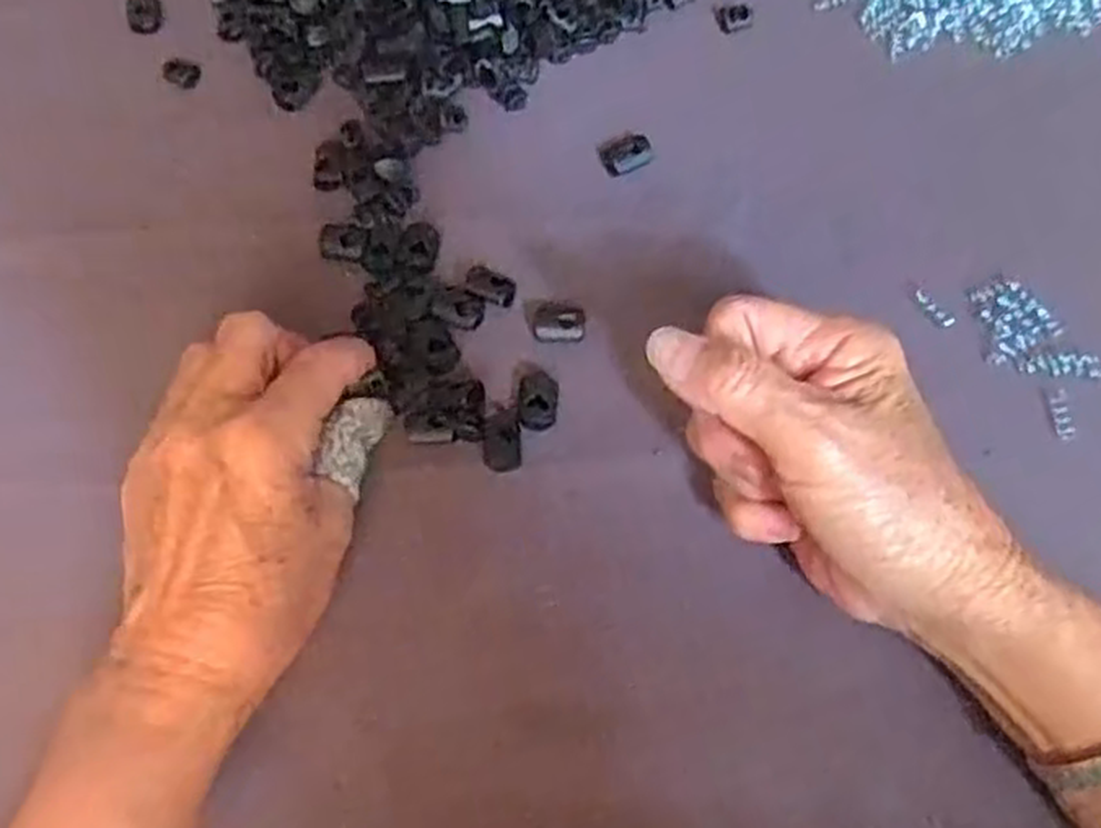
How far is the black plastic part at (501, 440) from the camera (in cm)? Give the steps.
Opposite edges: (500, 408), (502, 473)
Real size ≈ 2.4 cm
Size in the image = √((502 - 500)² + (473 - 408)²) = 65 px
Focal length ≈ 960 px
Distance from the camera = focal length · real size / size in the image = 960 · 2.4 / 65 = 35.4 cm
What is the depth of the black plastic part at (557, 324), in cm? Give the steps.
Opposite edges: (530, 321), (586, 321)
Real size ≈ 2.2 cm
Size in the image = 586 - 530 = 56 px
Distance from the camera = focal length · real size / size in the image = 960 · 2.2 / 56 = 37.7 cm
